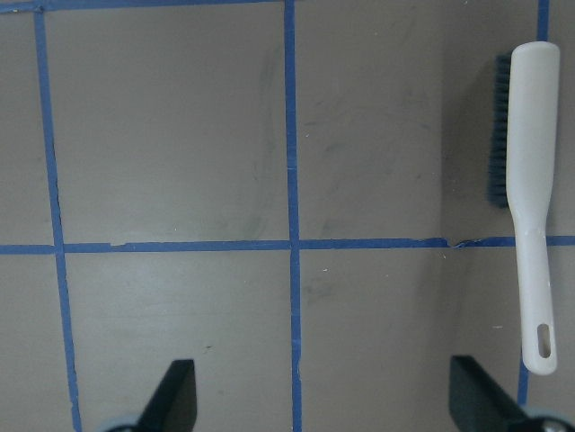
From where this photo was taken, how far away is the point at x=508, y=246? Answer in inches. 16.5
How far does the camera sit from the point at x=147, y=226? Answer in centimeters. 42.7
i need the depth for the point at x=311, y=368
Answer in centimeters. 44.4
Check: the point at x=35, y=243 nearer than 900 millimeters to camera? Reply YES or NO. YES
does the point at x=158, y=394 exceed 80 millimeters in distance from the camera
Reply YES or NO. YES
